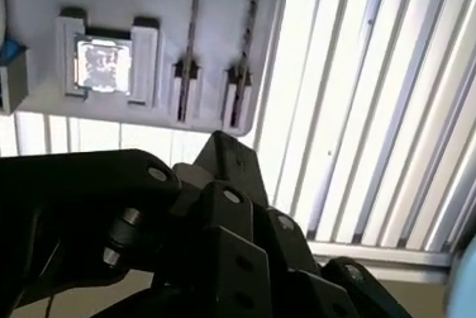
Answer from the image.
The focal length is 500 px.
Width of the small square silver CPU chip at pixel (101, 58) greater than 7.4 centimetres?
no
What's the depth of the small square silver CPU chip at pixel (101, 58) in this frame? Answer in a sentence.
The small square silver CPU chip at pixel (101, 58) has a depth from the camera of 32.3 centimetres.
